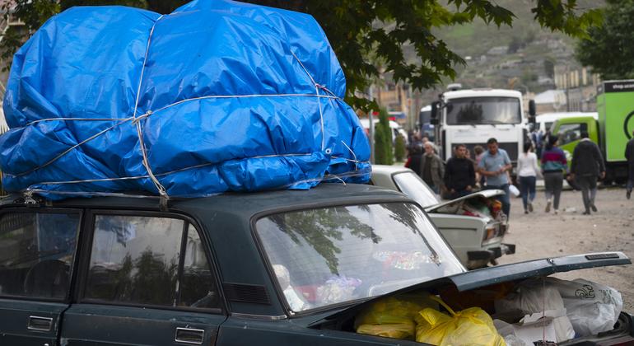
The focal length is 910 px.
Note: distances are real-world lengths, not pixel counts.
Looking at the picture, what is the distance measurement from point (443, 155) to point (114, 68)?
24.0m

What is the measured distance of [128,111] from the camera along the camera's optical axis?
473cm

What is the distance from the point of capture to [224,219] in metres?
4.17

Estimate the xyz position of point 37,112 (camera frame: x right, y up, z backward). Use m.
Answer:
(-1.52, 0.33, -4.95)

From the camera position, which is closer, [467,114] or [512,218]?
[512,218]

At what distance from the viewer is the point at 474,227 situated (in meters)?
11.0

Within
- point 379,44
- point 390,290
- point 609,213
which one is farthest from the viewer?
point 609,213

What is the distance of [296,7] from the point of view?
866 cm

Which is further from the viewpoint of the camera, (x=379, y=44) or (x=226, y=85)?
(x=379, y=44)

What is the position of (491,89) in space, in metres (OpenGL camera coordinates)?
(5.62, 2.68, -29.28)

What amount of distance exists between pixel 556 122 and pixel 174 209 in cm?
2961

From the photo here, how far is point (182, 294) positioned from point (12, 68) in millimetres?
1923

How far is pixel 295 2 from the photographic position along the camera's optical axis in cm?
863

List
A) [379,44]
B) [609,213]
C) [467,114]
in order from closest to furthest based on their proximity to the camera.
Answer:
[379,44] → [609,213] → [467,114]

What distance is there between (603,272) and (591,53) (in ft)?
118

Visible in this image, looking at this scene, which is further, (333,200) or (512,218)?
(512,218)

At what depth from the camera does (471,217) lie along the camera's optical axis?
1112cm

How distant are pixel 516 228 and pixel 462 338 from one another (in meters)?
15.0

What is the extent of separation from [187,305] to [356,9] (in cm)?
675

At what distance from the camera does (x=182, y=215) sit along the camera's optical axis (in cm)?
433

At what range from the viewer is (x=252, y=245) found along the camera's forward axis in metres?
4.05

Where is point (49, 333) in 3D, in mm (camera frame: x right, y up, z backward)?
(-1290, -773, -4402)

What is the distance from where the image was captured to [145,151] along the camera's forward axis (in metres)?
4.55
